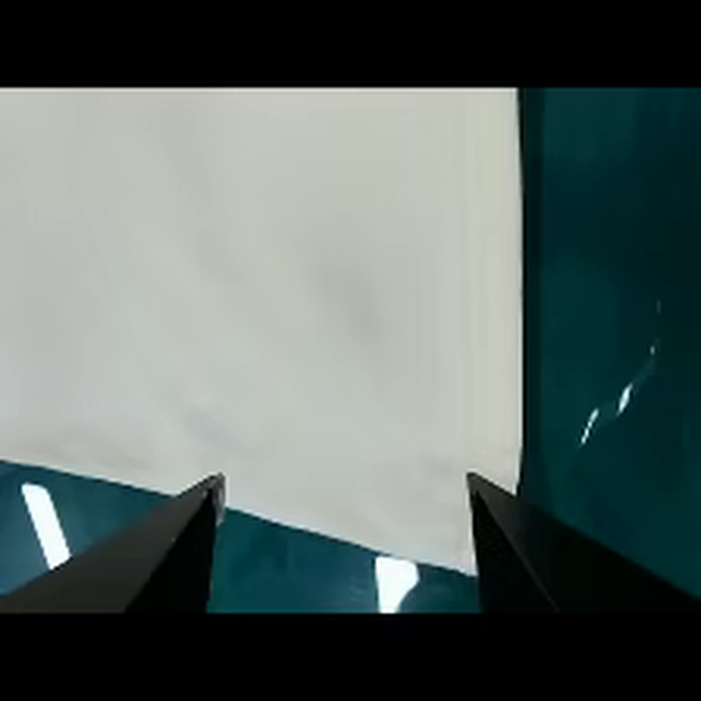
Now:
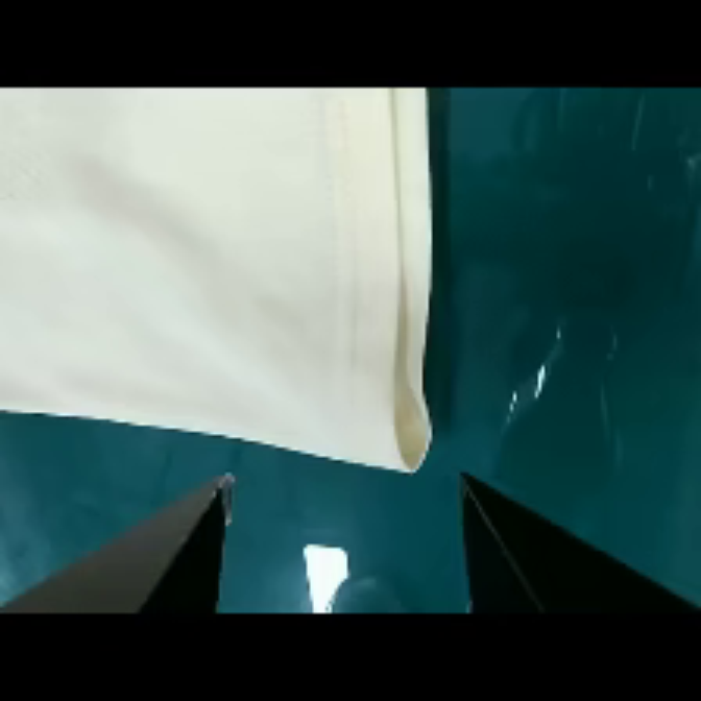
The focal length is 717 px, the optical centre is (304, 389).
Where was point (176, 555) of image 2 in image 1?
on the gripper
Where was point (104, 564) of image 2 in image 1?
on the gripper
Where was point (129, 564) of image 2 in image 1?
on the gripper
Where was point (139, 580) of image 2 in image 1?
on the gripper
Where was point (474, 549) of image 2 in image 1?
on the gripper
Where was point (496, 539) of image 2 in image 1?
on the gripper
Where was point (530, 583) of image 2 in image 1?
on the gripper
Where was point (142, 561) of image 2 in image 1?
on the gripper
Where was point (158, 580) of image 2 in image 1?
on the gripper
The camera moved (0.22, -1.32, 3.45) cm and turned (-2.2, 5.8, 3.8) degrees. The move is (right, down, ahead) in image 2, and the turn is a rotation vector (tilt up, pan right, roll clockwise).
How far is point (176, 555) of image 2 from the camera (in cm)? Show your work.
Same point in image 1: it moves with the camera, so can't triangulate
Depth by eye ≈ 12.8 cm
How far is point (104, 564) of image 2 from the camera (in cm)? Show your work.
Same point in image 1: it moves with the camera, so can't triangulate
Depth by eye ≈ 12.0 cm
